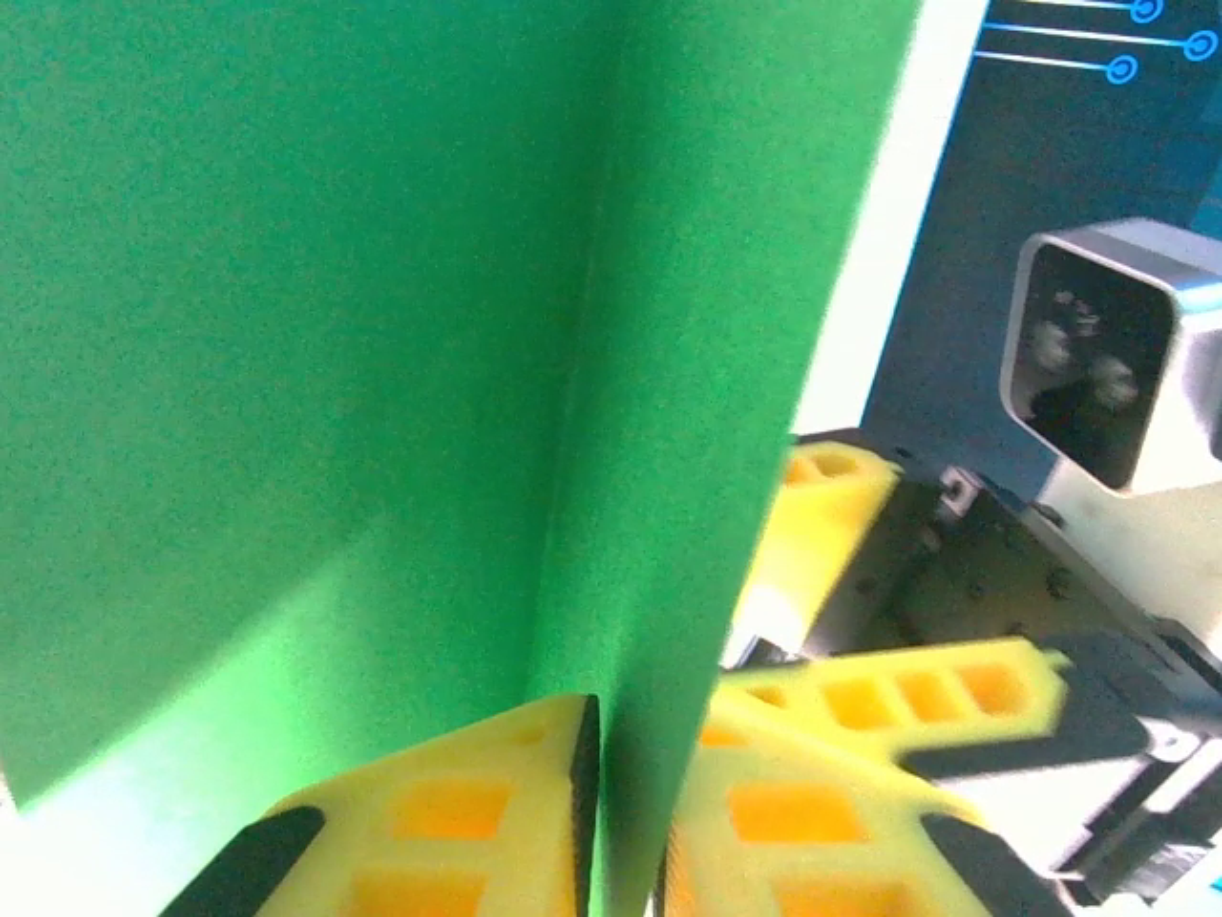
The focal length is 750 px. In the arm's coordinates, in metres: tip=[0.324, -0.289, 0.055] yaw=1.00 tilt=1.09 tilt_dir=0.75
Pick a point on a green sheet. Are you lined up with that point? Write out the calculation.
Green sheet: pixel (413, 310)
Going straight down, the gripper lands at: (381, 610)
Error right in the image ≈ 0.016 m
Error up in the image ≈ 0.041 m
Image right, in the arm's axes = (cos(yaw), sin(yaw)) = (cos(1.00), sin(1.00)) = (0.540, 0.841)
Image up, in the arm's axes = (-sin(yaw), cos(yaw)) = (-0.841, 0.540)
Move = error right × image right + error up × image up = 0.016 × (0.540, 0.841) + 0.041 × (-0.841, 0.540) = (-0.026, 0.036) m
New position = tip + move = (0.324, -0.289) + (-0.026, 0.036) = (0.298, -0.253) m
Distance to move = √((-0.026)² + 0.036²) = 0.044 m
Lined up (within 0.02 m)? 0.044 ≥ 0.02, so no
